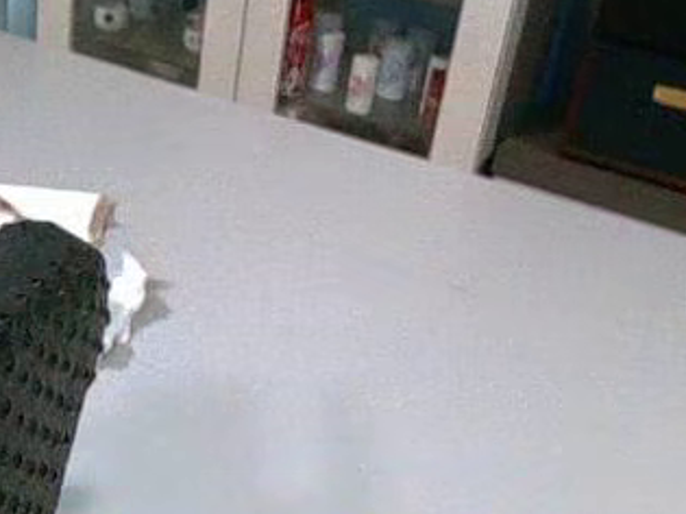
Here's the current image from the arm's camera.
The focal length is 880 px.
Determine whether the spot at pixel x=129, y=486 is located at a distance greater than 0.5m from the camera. Nope.
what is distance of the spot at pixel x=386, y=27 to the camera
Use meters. 1.271m.
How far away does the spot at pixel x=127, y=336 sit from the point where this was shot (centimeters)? 42.0cm.
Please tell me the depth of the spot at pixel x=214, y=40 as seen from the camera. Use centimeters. 126.0cm.
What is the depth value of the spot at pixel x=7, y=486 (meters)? 0.076m.
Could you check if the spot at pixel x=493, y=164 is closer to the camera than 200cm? Yep.
